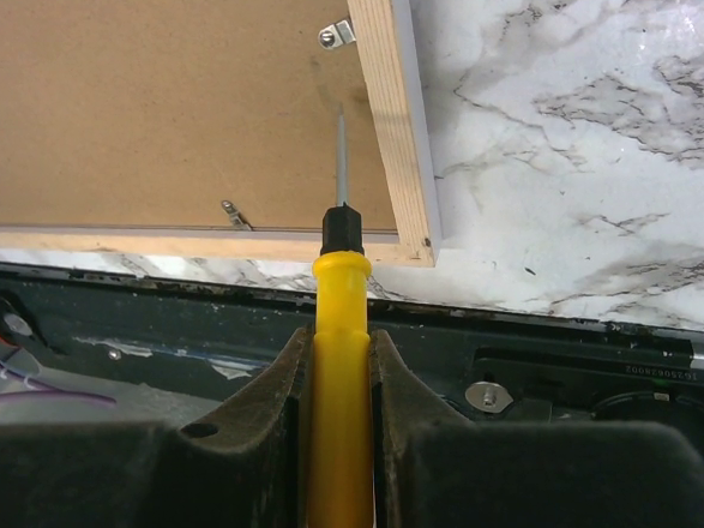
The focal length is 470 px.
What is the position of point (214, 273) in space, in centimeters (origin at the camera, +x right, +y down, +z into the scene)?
(-9.1, 0.6, 31.5)

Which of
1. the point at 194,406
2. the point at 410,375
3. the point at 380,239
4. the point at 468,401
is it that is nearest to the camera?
the point at 410,375

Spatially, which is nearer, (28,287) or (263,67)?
(263,67)

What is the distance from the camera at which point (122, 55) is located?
208 millimetres

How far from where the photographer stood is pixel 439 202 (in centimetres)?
22.5

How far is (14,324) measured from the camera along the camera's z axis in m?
0.447

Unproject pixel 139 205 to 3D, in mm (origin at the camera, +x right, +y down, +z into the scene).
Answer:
(-123, -34, 276)

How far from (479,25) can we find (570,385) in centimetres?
20.3

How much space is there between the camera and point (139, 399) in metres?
0.483

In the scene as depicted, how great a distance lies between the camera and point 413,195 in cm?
20.1

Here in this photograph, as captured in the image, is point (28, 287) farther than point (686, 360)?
Yes

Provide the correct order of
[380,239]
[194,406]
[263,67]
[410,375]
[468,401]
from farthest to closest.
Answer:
[194,406] → [468,401] → [380,239] → [263,67] → [410,375]

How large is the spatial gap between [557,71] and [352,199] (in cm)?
10.0

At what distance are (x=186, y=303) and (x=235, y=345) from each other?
4.9 centimetres

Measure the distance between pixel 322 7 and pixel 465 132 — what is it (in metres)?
0.076

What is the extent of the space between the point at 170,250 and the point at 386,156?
158mm

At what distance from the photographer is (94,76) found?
0.220 meters

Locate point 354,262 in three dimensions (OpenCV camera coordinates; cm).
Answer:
(0.1, -0.1, 14.4)

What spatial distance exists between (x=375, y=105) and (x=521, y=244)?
9.9 centimetres

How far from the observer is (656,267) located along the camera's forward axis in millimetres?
209

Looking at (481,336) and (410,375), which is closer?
(410,375)

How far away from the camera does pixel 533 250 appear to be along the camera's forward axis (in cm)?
22.5

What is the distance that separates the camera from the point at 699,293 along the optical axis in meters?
0.210
